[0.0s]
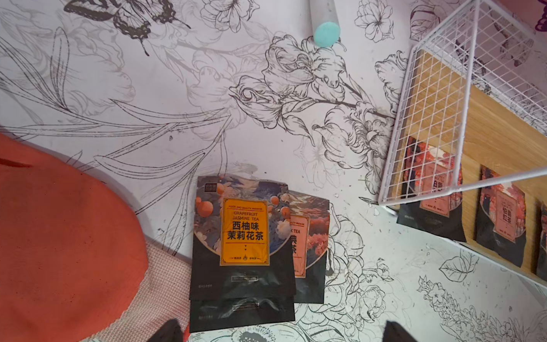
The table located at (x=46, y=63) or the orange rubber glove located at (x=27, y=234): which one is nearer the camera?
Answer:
The orange rubber glove, I think.
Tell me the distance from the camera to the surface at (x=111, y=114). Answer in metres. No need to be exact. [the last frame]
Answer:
Roughly 0.21 meters from the viewpoint.
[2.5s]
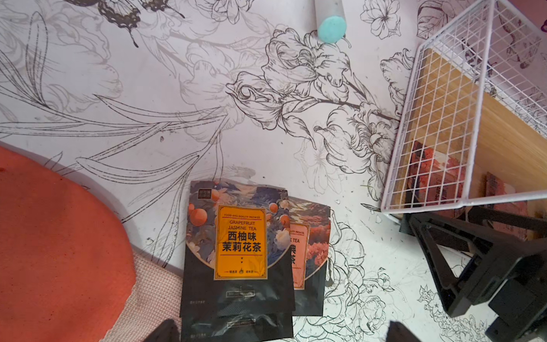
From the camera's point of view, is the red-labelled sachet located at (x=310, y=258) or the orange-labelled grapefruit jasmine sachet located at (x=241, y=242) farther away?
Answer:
I think the red-labelled sachet.
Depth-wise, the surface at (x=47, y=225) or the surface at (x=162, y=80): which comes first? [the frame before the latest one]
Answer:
The surface at (x=47, y=225) sits closer.
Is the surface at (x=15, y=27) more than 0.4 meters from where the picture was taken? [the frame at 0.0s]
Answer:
no
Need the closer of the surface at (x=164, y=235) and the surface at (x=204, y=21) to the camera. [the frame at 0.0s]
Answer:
The surface at (x=164, y=235) is nearer the lens.
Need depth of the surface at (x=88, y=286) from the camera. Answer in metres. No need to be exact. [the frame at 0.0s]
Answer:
It's 0.18 meters away.
